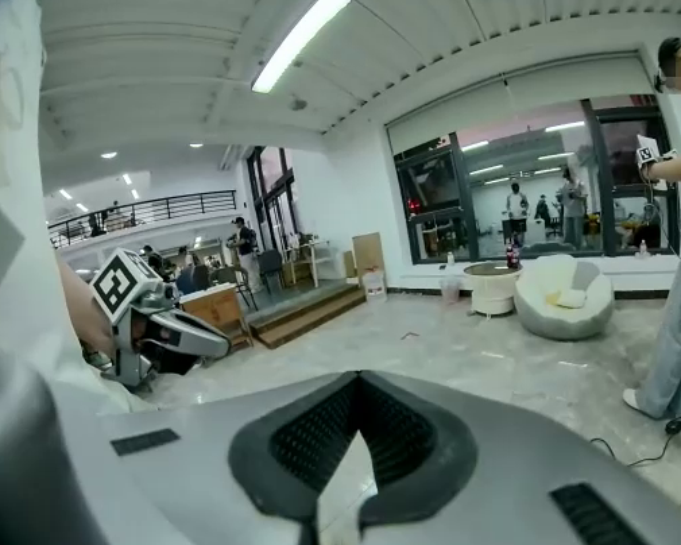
whats closer to the camera the spot at x=353, y=240 or the spot at x=472, y=200 the spot at x=472, y=200
Checking: how far is the spot at x=252, y=346 from my camera right now? Round it. Spell it out. seven feet
how far between the spot at x=252, y=346 and the spot at x=328, y=84
Round it. Spell it out. eleven feet
What is the depth separation between the spot at x=328, y=84 and the spot at x=359, y=140, the farther of the two? Round it. Spell it out. three feet
